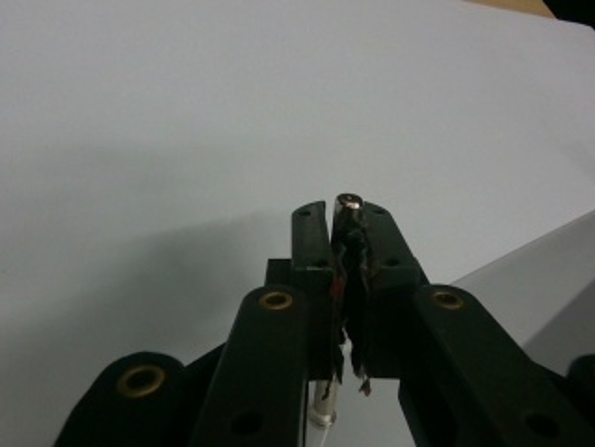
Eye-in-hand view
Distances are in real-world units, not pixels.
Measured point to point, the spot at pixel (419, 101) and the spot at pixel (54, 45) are 18 centimetres apart.
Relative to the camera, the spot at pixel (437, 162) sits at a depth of 21 centimetres.
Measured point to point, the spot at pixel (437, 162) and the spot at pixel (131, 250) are 16 centimetres apart.
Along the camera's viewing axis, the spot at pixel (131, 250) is 12 centimetres out.
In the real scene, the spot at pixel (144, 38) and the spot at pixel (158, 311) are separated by 11 centimetres, point to point.
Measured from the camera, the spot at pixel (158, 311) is 12 centimetres away.
